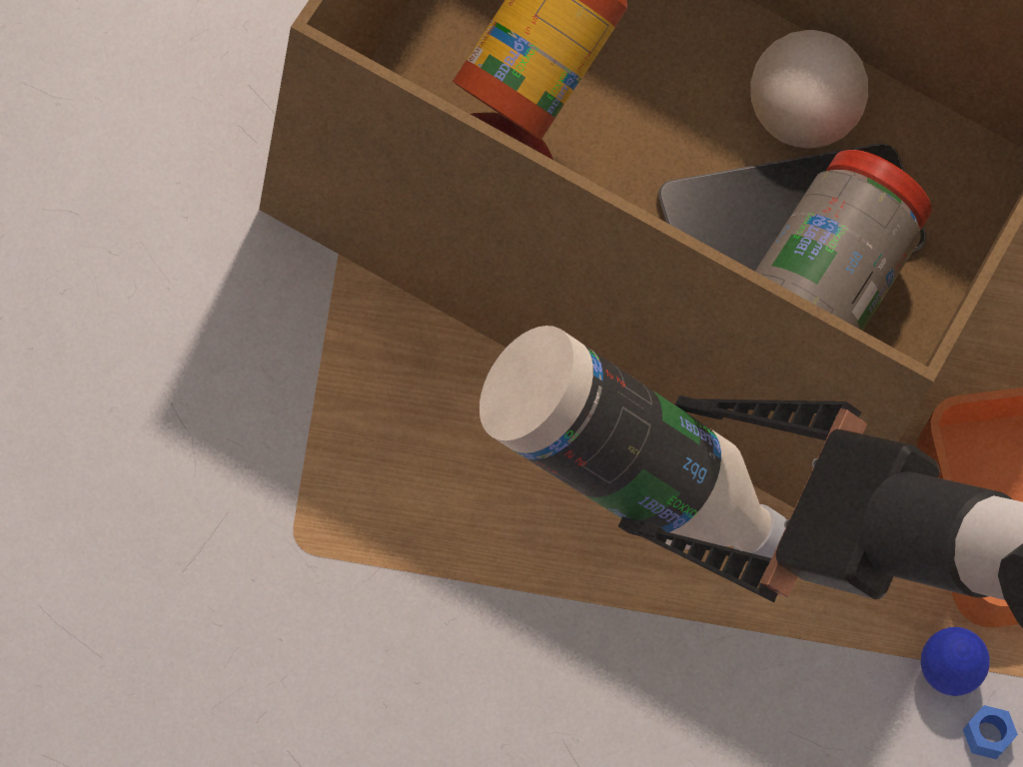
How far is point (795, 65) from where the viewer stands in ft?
7.375

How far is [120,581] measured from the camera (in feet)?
6.975

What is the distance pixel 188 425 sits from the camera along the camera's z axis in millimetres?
2172

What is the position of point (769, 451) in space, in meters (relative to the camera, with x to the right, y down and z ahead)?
(0.150, 0.040, 2.162)

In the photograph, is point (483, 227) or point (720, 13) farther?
point (720, 13)

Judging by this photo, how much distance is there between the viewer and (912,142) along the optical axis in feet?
7.600

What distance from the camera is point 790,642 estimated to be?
216.9cm

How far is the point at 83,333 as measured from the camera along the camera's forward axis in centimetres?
218.7

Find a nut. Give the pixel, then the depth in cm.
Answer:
(995, 719), 215.8 cm

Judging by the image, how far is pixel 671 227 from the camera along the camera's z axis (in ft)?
6.628

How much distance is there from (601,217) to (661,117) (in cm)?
27.4

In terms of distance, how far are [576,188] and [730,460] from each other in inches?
6.97

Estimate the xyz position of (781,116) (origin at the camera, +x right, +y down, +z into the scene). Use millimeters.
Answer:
(164, -162, 2255)

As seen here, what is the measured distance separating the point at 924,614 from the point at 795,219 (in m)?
0.245

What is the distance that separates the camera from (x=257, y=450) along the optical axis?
2.172 m

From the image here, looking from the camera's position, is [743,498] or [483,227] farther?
[483,227]

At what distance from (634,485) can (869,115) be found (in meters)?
0.473

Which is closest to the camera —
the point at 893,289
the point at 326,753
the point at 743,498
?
the point at 743,498
